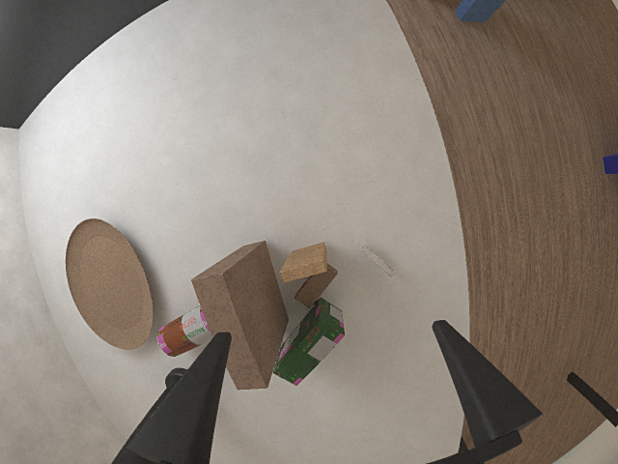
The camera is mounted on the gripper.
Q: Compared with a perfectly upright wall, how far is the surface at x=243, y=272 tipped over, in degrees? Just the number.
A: 0
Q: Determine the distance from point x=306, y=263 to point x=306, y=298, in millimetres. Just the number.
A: 101
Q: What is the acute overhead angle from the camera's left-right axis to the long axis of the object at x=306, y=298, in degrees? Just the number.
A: 54
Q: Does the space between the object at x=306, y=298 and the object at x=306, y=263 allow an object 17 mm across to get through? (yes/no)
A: no
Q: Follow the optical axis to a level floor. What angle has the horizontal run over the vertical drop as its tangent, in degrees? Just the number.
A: 9
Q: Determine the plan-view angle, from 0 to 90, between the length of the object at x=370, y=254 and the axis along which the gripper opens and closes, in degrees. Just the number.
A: 42
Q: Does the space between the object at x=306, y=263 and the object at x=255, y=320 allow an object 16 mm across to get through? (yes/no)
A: yes
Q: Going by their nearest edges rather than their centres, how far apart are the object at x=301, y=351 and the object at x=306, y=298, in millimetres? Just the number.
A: 5
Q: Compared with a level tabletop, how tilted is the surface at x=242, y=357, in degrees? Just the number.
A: 0
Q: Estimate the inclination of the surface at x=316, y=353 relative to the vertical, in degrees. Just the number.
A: 90
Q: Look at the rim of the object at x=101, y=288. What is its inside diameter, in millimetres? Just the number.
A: 252
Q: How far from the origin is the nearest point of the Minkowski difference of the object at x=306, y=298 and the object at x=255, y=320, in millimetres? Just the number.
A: 20
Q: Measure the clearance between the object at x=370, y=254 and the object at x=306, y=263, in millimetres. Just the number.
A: 43
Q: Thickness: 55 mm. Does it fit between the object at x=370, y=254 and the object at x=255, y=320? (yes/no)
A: yes
